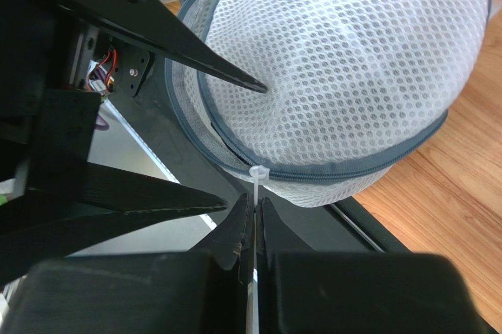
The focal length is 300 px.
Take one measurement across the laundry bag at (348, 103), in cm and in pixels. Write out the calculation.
Physical size ≈ 14.4 cm
Edge pixels: (171, 103), (451, 103)
Size in the image = 451 − 171 = 280 px
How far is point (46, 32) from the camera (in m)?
0.103
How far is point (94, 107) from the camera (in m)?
0.147
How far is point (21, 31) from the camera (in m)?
0.093
